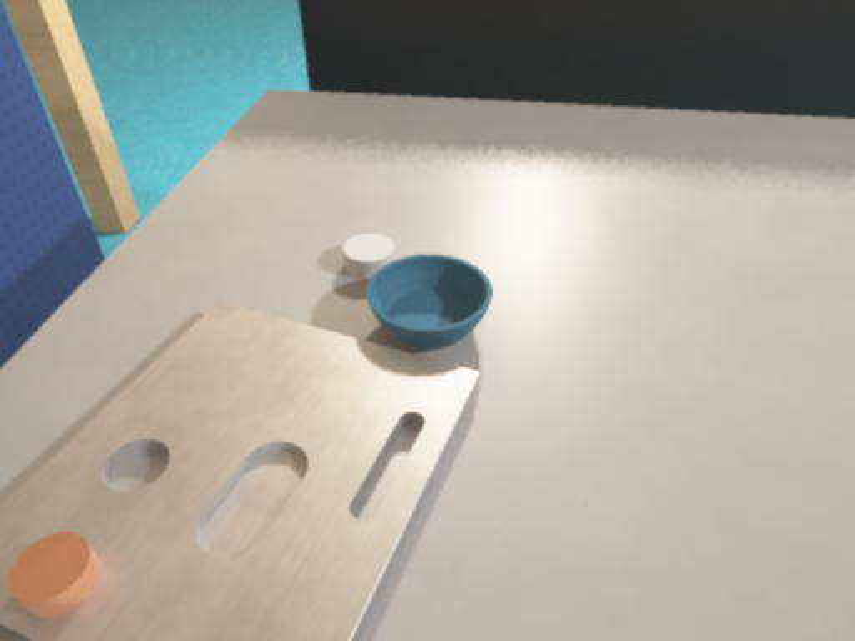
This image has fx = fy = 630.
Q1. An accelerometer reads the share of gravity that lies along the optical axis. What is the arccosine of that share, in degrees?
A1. 50°

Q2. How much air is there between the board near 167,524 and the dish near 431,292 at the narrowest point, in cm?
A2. 0.9 centimetres

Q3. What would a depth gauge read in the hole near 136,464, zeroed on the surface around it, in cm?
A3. 0.9 centimetres

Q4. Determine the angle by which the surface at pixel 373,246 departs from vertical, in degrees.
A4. 90°

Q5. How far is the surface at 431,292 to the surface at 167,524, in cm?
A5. 21.4 centimetres

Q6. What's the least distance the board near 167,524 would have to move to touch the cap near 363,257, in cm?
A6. 7.2 centimetres

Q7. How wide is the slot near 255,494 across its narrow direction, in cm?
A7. 3.2 centimetres

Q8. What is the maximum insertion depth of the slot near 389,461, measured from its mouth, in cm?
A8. 1.1 centimetres

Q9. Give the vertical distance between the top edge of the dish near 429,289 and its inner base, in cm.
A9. 2.1 centimetres

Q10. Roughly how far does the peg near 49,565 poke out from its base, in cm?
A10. 1.3 centimetres

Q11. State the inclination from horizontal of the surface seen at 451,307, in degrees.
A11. 0°

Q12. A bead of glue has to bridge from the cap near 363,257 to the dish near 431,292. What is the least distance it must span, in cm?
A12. 2.5 centimetres

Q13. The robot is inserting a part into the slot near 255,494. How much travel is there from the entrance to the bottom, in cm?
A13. 0.5 centimetres

